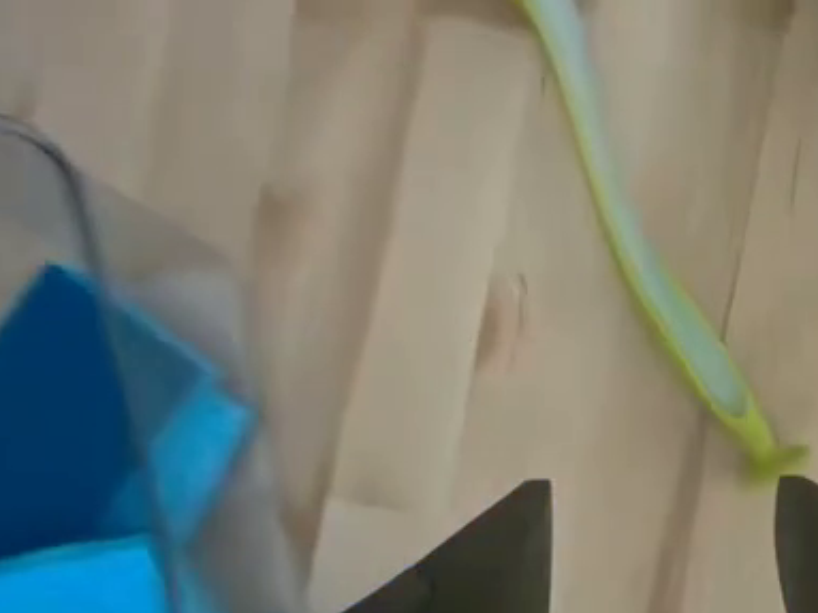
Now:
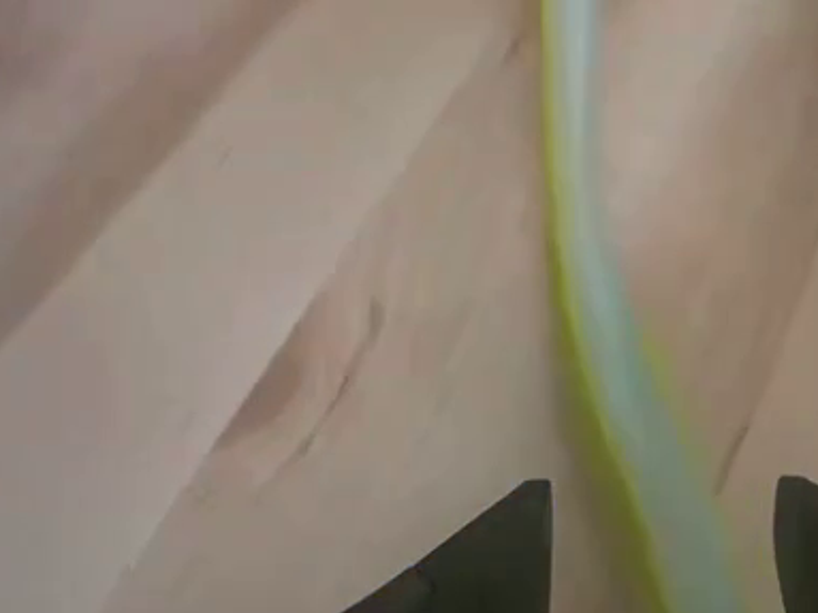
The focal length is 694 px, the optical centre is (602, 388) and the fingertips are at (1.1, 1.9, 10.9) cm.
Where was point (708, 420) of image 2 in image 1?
[710, 294]
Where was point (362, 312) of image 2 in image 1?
[515, 280]
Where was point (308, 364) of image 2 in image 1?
[500, 312]
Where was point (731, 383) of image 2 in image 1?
[719, 267]
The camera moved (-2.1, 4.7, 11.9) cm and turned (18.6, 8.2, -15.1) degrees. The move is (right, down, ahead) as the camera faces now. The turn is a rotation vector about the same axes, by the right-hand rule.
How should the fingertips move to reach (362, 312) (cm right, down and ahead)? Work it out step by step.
Match in image 1: (515, 280)
Lens distortion: small
Without the rotation = (515, 280) rotated by (-18.6, -8.2, 15.1) degrees = (414, 472)
Parallax in y = 472 − 312 = 160 px
Pixels from centre = 472 − 388 = 84 px
Depth = (focal length × move down − pixels from centre × move ahead) / parallax = (694 × 4.7 − 84 × 11.9) / 160 = (3261.8 − 999.6) / 160 = 2262.2 / 160 = 14.1 cm
Right of the camera = (x − centre x) × depth / focal length = (362 − 602) × 14.1 / 694 = -4.9 cm
Down from the camera = (y − centre y) × depth / focal length = (312 − 388) × 14.1 / 694 = -1.5 cm
Offset = (right, down, depth) − fingertips = (-4.9, -1.5, 14.1) − (1.1, 1.9, 10.9) = (-6.0, -3.4, 3.2) cm
Between the fingers? no
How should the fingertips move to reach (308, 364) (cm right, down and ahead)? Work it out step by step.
Match in image 1: (500, 312)
Lens distortion: small
Without the rotation = (500, 312) rotated by (-18.6, -8.2, 15.1) degrees = (388, 500)
Parallax in y = 500 − 364 = 136 px
Pixels from centre = 500 − 388 = 112 px
Depth = (focal length × move down − pixels from centre × move ahead) / parallax = (694 × 4.7 − 112 × 11.9) / 136 = (3261.8 − 1332.8) / 136 = 1929 / 136 = 14.2 cm
Right of the camera = (x − centre x) × depth / focal length = (308 − 602) × 14.2 / 694 = -6.0 cm
Down from the camera = (y − centre y) × depth / focal length = (364 − 388) × 14.2 / 694 = -0.5 cm
Offset = (right, down, depth) − fingertips = (-6.0, -0.5, 14.2) − (1.1, 1.9, 10.9) = (-7.1, -2.4, 3.3) cm
Between the fingers? no
